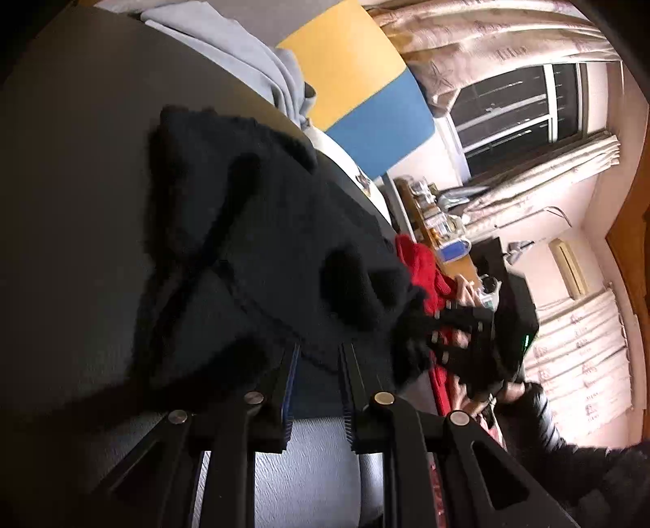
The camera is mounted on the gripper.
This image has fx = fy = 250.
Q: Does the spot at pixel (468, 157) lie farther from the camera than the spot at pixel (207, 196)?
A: yes
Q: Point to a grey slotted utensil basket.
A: not visible
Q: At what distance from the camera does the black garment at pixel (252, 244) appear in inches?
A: 6.2
